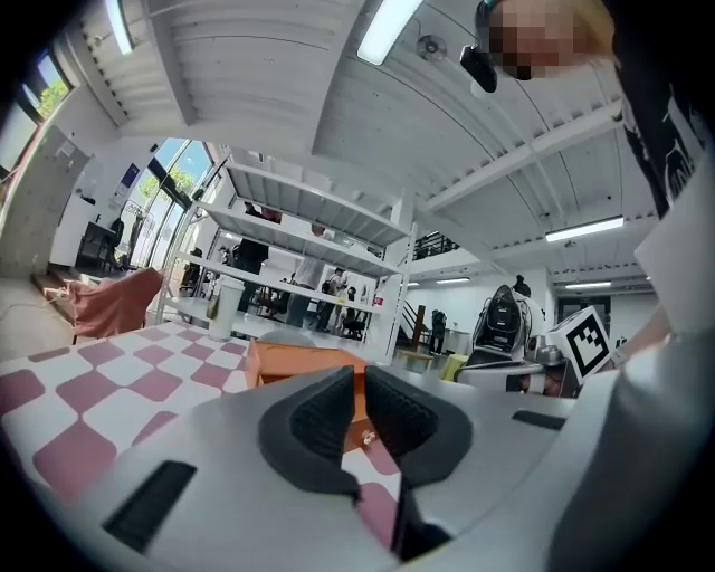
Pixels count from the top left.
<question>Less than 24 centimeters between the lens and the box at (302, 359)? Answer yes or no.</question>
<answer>No</answer>
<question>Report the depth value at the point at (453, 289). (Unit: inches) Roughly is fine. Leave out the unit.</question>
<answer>202</answer>
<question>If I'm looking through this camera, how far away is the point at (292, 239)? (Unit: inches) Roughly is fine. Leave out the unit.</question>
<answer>56</answer>
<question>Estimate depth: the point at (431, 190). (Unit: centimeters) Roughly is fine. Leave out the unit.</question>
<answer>219</answer>
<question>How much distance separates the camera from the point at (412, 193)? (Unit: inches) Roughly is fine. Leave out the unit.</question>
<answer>90</answer>
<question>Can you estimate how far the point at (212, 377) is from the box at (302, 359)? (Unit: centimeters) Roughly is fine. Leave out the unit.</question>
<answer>19</answer>
